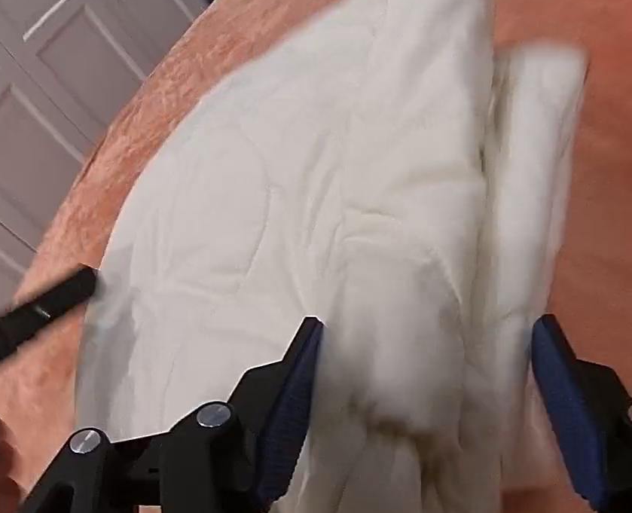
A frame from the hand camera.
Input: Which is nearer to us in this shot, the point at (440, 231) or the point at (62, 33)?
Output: The point at (440, 231)
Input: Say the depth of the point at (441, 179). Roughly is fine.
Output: 134 mm
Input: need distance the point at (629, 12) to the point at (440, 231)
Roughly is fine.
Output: 309 mm
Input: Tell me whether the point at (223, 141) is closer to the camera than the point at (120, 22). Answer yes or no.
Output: Yes
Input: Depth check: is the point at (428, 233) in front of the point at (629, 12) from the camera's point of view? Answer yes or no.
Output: Yes
